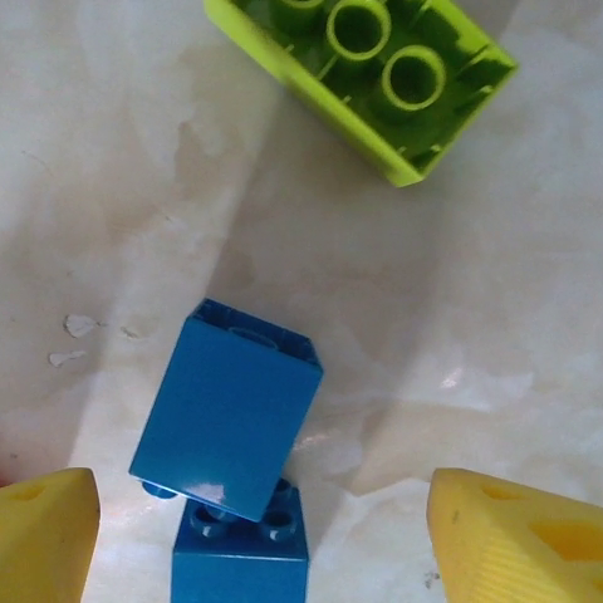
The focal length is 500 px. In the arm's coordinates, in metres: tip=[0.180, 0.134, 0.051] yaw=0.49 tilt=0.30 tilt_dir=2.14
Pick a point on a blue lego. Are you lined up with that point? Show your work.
Blue lego: pixel (226, 434)
Where the gripper would land: (266, 454)
Offset right in the picture ~ -0.009 m
Offset up in the picture ~ 0.004 m
Picture right, in the arm's axes = (cos(yaw), sin(yaw)) = (cos(0.49), sin(0.49)) = (0.882, 0.471)
Picture up, in the arm's axes = (-sin(yaw), cos(yaw)) = (-0.471, 0.882)
Move = offset right * picture right + offset up * picture up = -0.009 * (0.882, 0.471) + 0.004 * (-0.471, 0.882) = (-0.010, -0.001) m
Target = tip + move = (0.180, 0.134) + (-0.010, -0.001) = (0.170, 0.133) m
Distance to move = sqrt((-0.010)**2 + (-0.001)**2) = 0.010 m
Lined up (within 0.02 m)? 0.010 < 0.02, so yes
